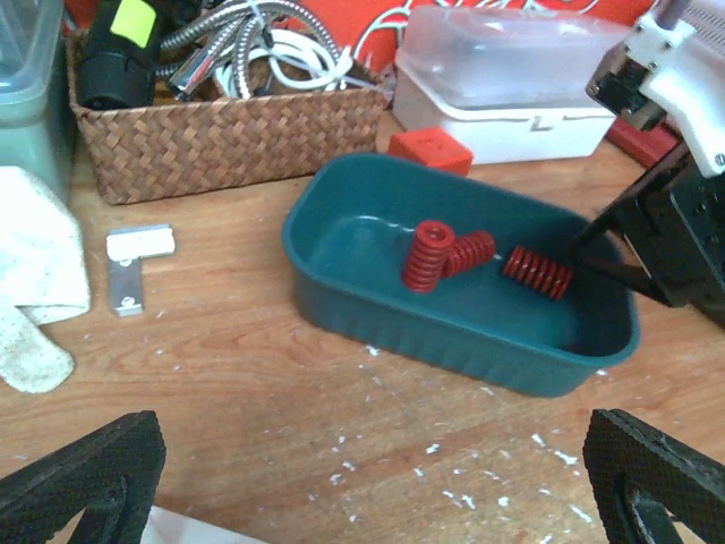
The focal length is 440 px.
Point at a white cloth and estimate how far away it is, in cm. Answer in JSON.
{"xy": [43, 280], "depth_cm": 28.1}
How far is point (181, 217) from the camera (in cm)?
38.0
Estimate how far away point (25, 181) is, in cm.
28.9
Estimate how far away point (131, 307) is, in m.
0.298
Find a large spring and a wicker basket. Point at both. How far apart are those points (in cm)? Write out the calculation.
Large spring: pixel (529, 269), depth ≈ 36.8 cm
Wicker basket: pixel (154, 152), depth ≈ 35.1 cm
Difference in the image plane ≈ 32.0 cm
Depth difference = 36.8 - 35.1 = 1.7 cm
Straight-line distance = √(difference in the image plane² + depth difference²) = √(32.0² + 1.7²) = 32.0 cm
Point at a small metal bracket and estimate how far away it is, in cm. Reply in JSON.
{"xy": [134, 244], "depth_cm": 33.0}
